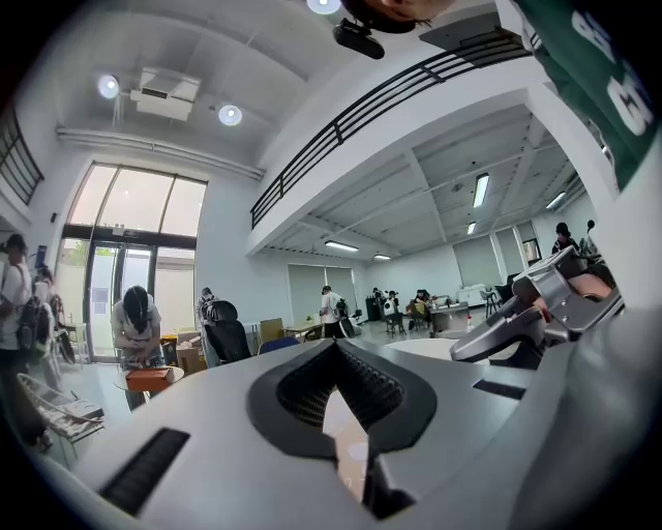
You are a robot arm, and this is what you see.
> How far does the camera sit from the point at (427, 314)? Give it in centimeters.
approximately 364 cm
> Camera distance of the point at (267, 284)? Give it in centimeters.
approximately 371 cm
> Could you estimate how far the point at (421, 215) is from the camera? Give it in centimeters.
approximately 322 cm
> How far off is the point at (360, 211) from whoever took this picture? Give it in centimeters.
approximately 285 cm
> How far away from the viewer does the point at (212, 261) sit? Give it in centimeters.
approximately 289 cm
> What distance is the point at (328, 126) from the camera at? Give it in centimeters.
approximately 192 cm
> Depth reading at the point at (270, 336)? Give it in centimeters.
approximately 330 cm
